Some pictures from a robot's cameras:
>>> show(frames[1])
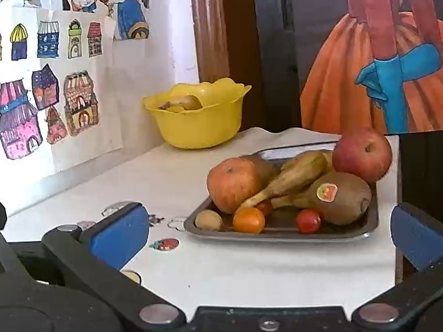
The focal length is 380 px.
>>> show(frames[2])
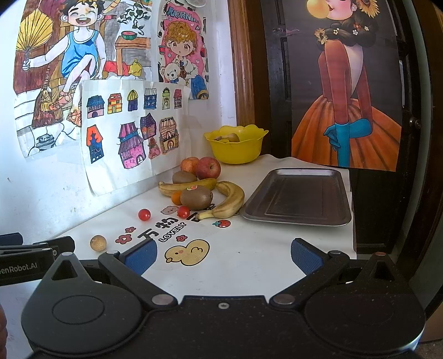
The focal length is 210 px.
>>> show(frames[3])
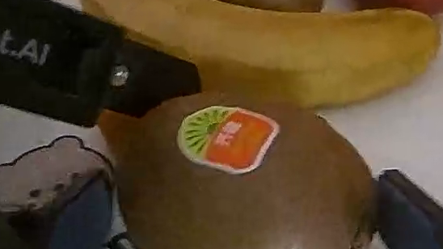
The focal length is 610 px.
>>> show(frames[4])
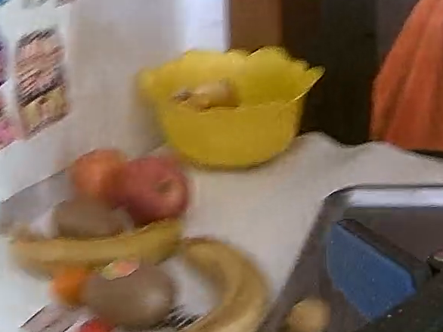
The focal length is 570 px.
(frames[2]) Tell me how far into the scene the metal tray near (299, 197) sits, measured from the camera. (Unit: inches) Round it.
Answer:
about 18 inches
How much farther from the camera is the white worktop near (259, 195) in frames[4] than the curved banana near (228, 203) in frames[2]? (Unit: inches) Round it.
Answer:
8 inches
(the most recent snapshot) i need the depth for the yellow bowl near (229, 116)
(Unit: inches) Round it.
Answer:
about 24 inches
